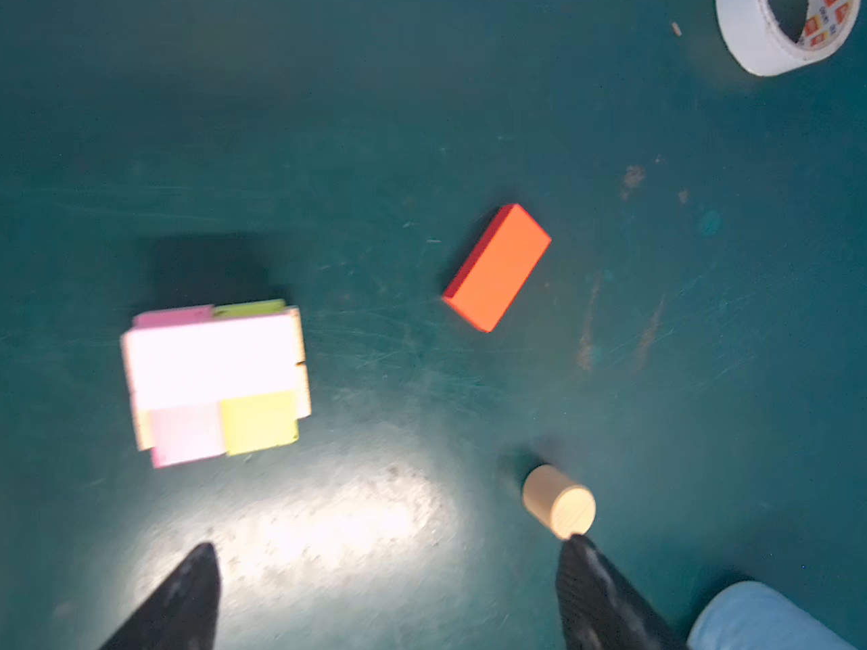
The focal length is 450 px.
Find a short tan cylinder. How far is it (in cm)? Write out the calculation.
Location: (558, 500)
Edge pixels: (542, 522), (575, 482)
Size in pixels = √((575 - 542)² + (522 - 482)²) = 52 px
Actual size ≈ 2.8 cm
Distance = focal length × actual size / size in pixels = 450 × 2.8 / 52 = 24.2 cm
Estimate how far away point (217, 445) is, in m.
0.196
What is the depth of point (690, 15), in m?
0.281
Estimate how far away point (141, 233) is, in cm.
20.7
